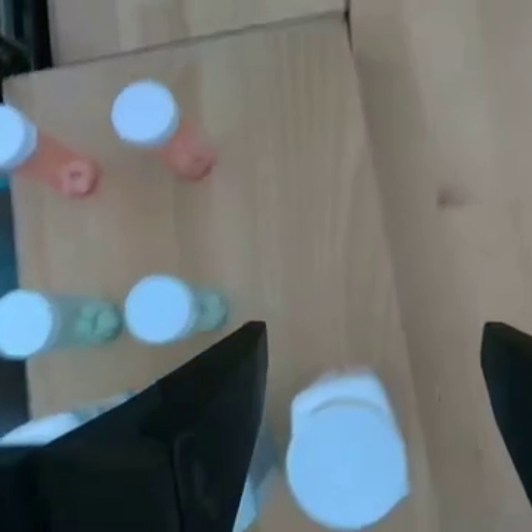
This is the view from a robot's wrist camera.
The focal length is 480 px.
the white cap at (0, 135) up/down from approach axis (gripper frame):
37 millimeters up.
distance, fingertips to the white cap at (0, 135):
191 millimeters.
